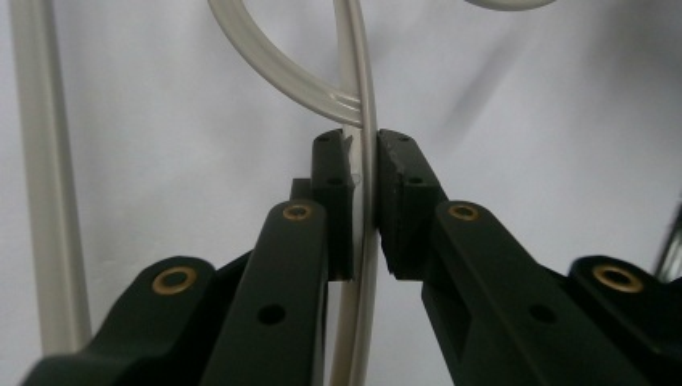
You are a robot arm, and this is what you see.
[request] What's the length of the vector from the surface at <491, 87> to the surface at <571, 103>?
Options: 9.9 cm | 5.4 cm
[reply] 5.4 cm
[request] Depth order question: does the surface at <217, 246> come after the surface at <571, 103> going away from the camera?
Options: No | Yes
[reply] No
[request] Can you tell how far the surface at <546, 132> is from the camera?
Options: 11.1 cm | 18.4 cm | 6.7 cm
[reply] 18.4 cm
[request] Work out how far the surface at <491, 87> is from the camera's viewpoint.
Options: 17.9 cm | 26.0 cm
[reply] 17.9 cm
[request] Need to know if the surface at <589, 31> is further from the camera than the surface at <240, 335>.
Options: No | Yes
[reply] Yes
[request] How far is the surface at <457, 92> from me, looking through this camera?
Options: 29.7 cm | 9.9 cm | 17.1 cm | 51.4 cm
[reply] 17.1 cm
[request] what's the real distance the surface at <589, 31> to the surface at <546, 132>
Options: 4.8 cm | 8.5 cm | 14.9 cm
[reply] 8.5 cm
